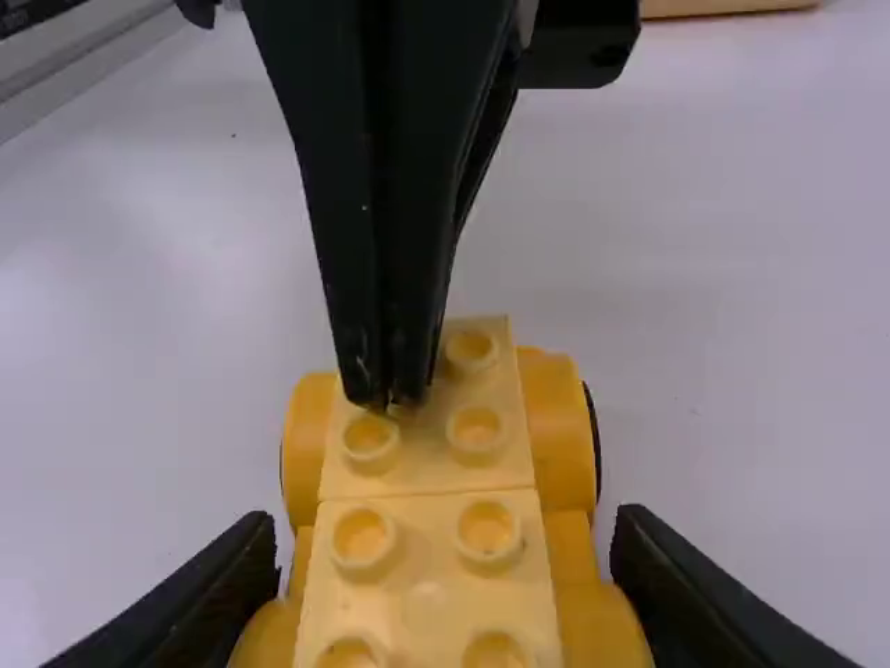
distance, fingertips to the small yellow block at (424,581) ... 2.7 cm
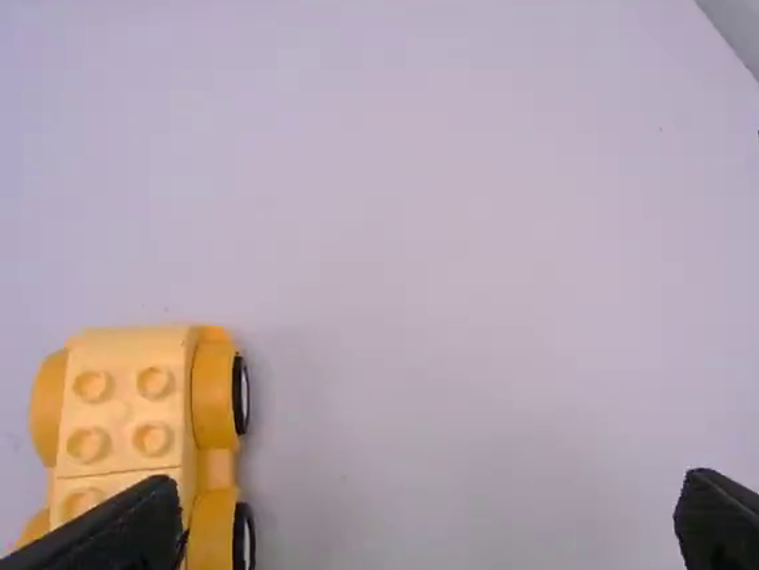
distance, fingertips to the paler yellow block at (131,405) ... 9.8 cm
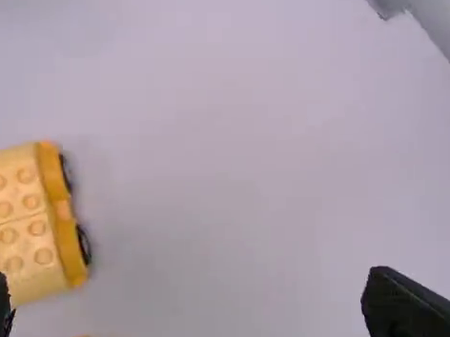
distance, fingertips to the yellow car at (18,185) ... 15.5 cm
